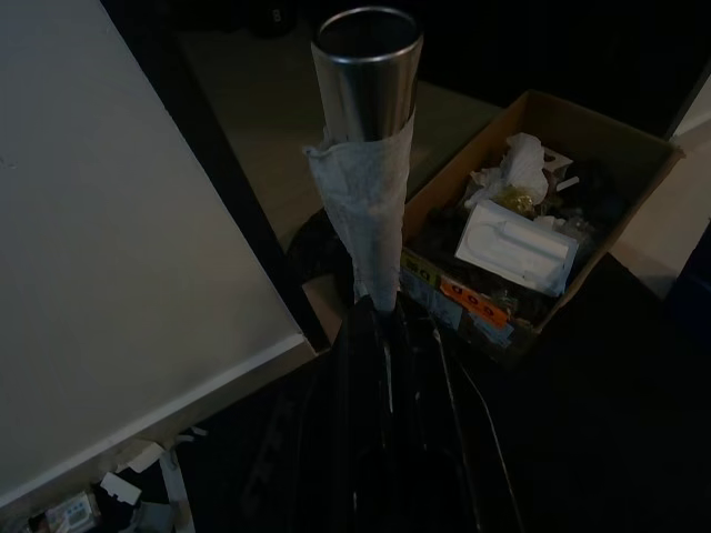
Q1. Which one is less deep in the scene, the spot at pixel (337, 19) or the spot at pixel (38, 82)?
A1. The spot at pixel (337, 19).

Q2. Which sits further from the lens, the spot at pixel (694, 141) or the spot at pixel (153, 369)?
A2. The spot at pixel (694, 141).

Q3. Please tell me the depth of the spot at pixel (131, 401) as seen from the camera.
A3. Approximately 64.9 cm.

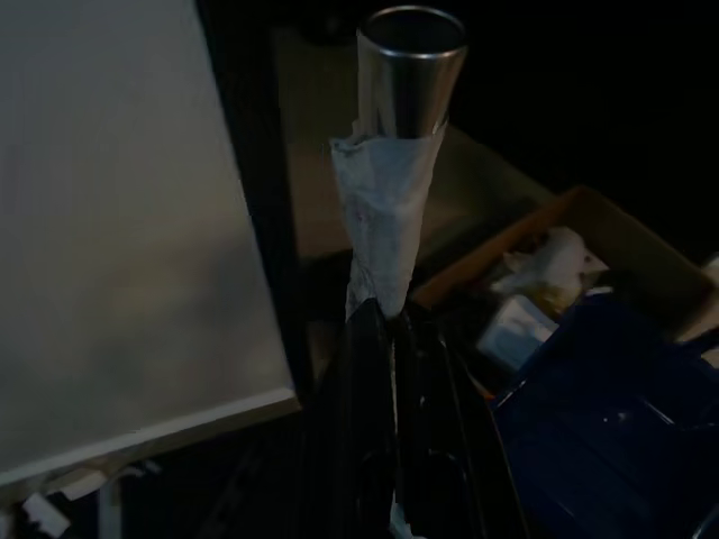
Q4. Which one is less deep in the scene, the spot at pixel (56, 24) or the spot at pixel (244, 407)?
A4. The spot at pixel (56, 24).

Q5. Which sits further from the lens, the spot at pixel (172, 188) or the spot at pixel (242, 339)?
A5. The spot at pixel (242, 339).

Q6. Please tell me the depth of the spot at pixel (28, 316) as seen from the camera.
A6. Approximately 34.2 cm.

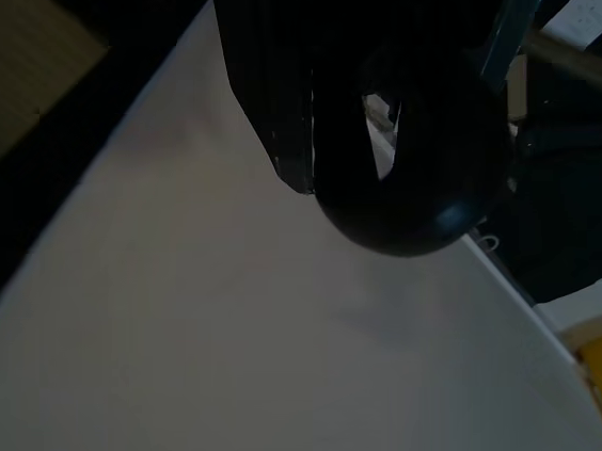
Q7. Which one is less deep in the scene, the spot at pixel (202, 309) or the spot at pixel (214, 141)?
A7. The spot at pixel (202, 309).

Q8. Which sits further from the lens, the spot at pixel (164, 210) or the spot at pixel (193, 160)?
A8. The spot at pixel (193, 160).

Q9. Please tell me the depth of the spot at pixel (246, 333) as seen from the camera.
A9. Approximately 27.1 cm.

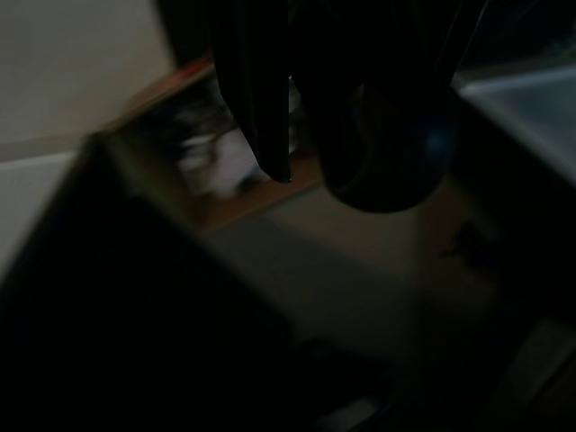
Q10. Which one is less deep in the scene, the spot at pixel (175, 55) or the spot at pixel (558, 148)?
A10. The spot at pixel (558, 148).

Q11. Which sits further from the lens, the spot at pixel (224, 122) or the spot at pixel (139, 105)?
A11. The spot at pixel (224, 122).

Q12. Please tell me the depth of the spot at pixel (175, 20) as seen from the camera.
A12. Approximately 65.4 cm.

